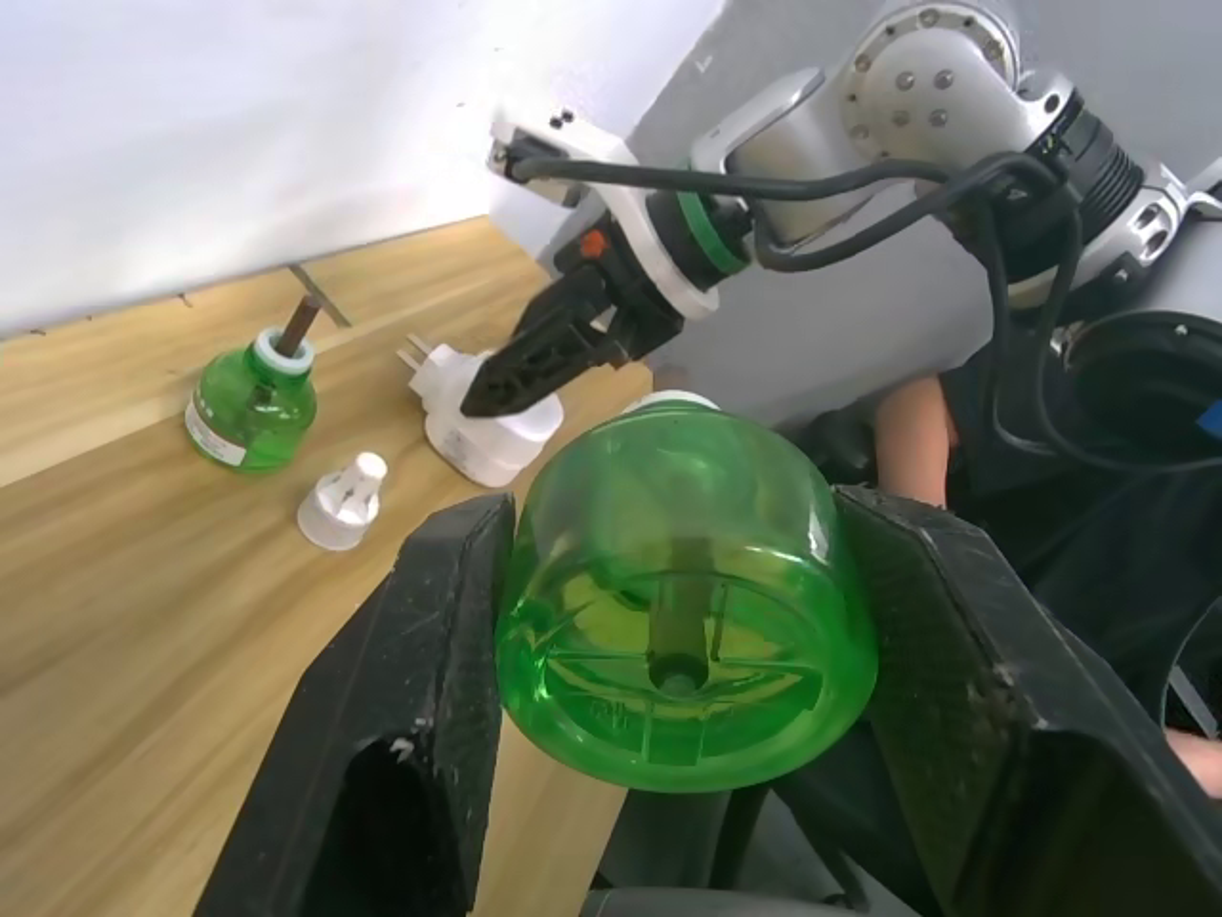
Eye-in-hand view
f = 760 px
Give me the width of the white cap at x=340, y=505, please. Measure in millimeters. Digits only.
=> 26
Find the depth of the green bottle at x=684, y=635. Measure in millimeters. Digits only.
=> 82
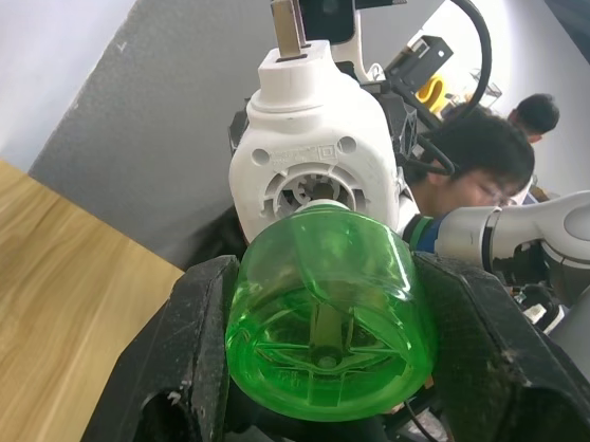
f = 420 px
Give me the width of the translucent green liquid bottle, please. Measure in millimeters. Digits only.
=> 40
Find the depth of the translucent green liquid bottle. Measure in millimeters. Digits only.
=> 89
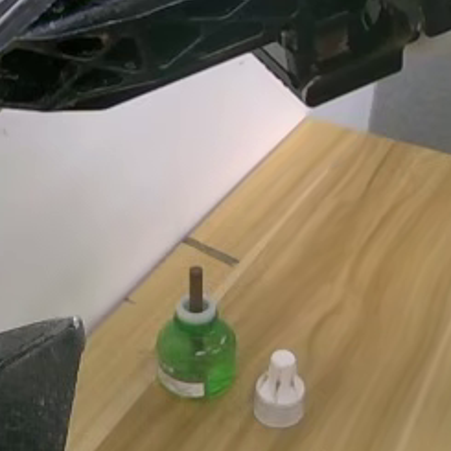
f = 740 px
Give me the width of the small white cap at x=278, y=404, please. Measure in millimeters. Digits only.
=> 26
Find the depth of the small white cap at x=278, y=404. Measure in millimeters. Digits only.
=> 390
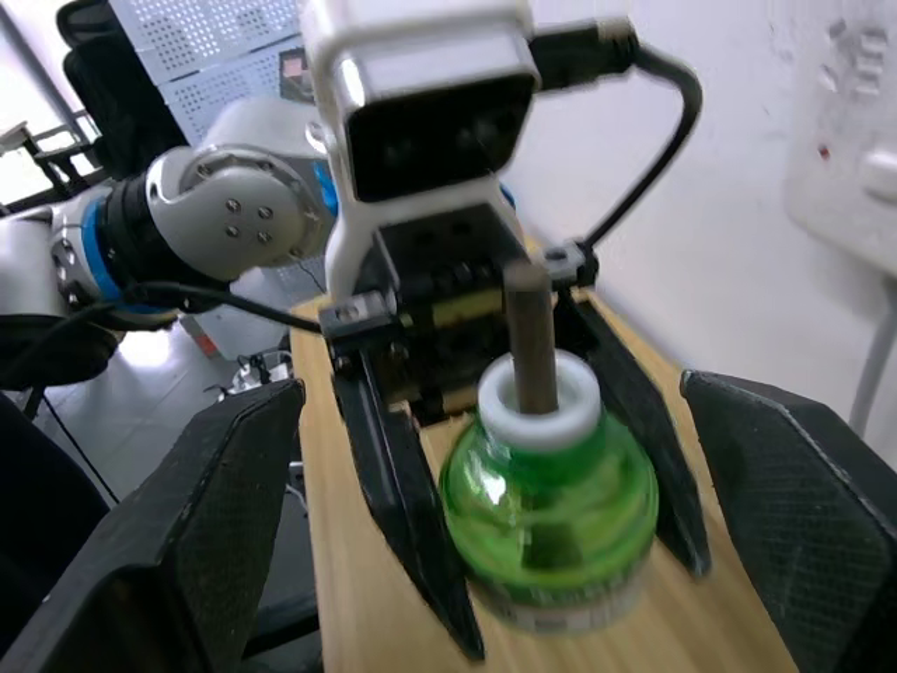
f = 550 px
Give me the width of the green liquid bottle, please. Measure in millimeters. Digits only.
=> 41
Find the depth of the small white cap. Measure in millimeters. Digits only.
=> 96
